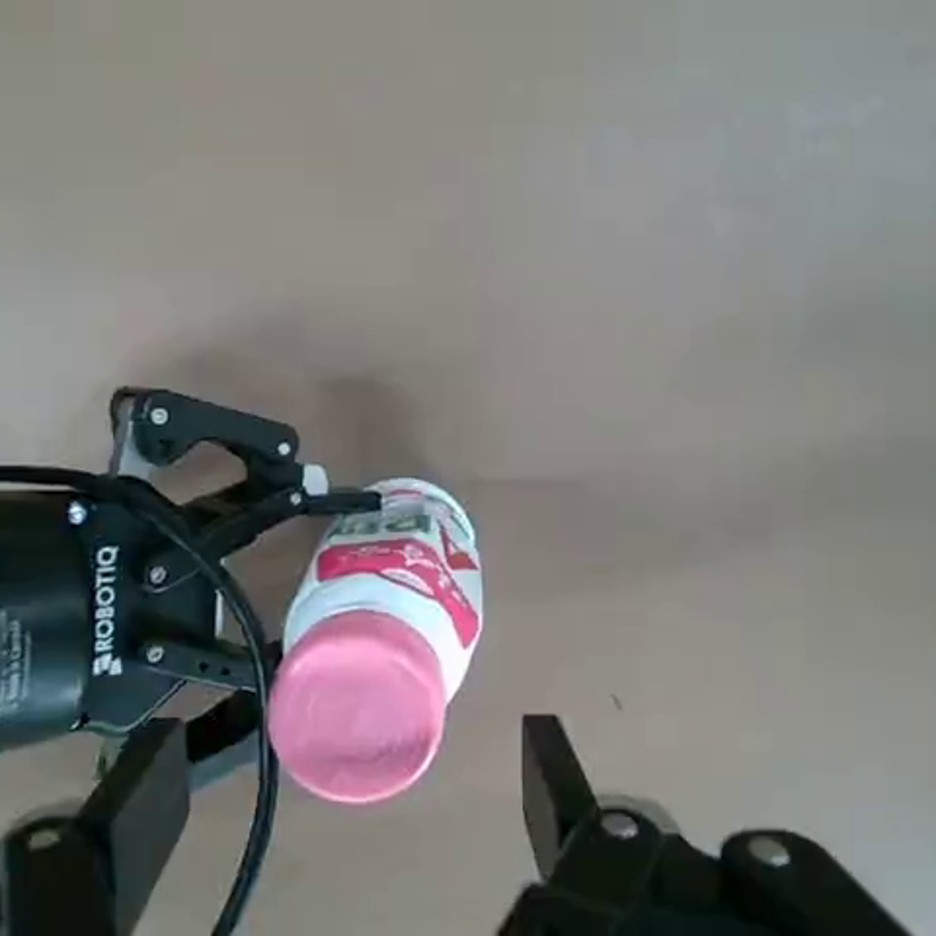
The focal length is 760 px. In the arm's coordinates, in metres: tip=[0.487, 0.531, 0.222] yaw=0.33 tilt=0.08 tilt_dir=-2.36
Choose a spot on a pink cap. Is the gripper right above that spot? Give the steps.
Pink cap: at (355, 708)
Going straight down, the gripper lands at: (365, 709)
Gap right in the picture ~ -0.002 m
Gap up in the picture ~ 0.000 m
Picture right, in the arm's axes = (cos(yaw), sin(yaw)) = (cos(0.33), sin(0.33)) = (0.946, 0.324)
Picture up, in the arm's axes = (-sin(yaw), cos(yaw)) = (-0.324, 0.946)
Move = gap right * picture right + gap up * picture up = -0.002 * (0.946, 0.324) + 0.000 * (-0.324, 0.946) = (-0.002, -0.001) m
New position = tip + move = (0.487, 0.531) + (-0.002, -0.001) = (0.485, 0.530) m
Distance to move = sqrt((-0.002)**2 + (-0.001)**2) = 0.002 m
Lined up (within 0.02 m)? 0.002 < 0.02, so yes
